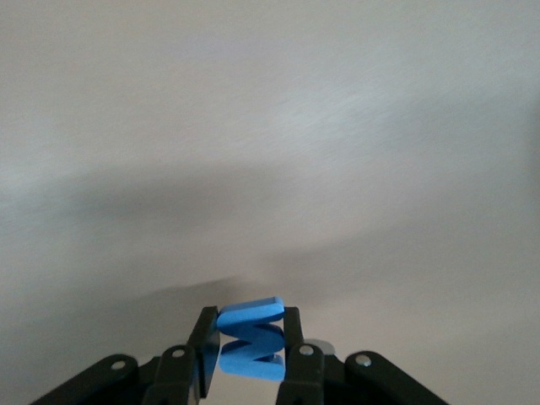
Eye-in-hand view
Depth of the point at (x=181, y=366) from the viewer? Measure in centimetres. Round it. 11 centimetres
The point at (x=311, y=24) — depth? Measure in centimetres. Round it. 20 centimetres
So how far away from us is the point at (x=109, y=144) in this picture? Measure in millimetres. 195 millimetres
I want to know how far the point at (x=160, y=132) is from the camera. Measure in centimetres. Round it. 20 centimetres
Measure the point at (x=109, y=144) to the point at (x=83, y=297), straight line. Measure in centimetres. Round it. 10 centimetres
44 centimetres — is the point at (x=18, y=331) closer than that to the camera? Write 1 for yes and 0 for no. 1
